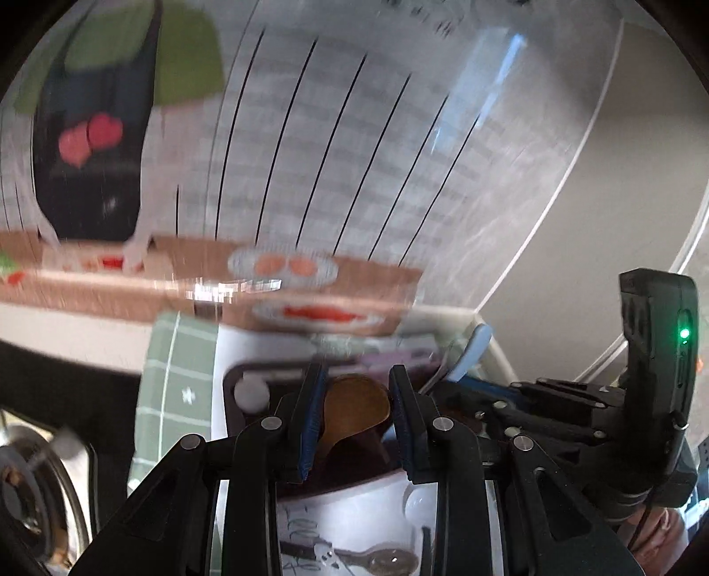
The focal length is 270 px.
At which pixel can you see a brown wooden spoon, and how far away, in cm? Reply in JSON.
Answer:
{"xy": [355, 406], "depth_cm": 11.6}

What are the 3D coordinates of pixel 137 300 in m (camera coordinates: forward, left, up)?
(0.234, 0.246, -0.001)

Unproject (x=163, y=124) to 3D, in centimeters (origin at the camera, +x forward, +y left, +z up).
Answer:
(14.1, 15.3, 13.9)

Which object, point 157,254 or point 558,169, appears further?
point 558,169

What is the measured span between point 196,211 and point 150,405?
183 mm

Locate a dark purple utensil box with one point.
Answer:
(355, 461)

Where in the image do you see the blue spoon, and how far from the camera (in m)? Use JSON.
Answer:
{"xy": [472, 350], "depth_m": 0.157}

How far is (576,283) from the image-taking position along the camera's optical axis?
264mm

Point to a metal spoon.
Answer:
[381, 561]

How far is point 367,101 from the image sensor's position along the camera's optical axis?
0.177 meters

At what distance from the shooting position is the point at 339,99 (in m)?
0.172

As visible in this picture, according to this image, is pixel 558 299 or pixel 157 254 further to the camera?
pixel 558 299

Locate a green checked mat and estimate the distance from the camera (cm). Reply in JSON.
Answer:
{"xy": [173, 390], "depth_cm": 20.8}

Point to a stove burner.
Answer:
(27,488)

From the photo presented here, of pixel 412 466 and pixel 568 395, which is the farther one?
pixel 568 395

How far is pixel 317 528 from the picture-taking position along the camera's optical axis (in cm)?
17.8

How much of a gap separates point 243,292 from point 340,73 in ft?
0.767

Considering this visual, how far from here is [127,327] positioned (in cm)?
24.0

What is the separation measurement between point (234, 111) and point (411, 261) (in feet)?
0.807

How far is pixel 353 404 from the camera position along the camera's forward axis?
0.116m

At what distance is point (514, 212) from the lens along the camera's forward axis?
29.7cm

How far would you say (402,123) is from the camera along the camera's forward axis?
197mm

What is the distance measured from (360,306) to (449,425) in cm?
26.0
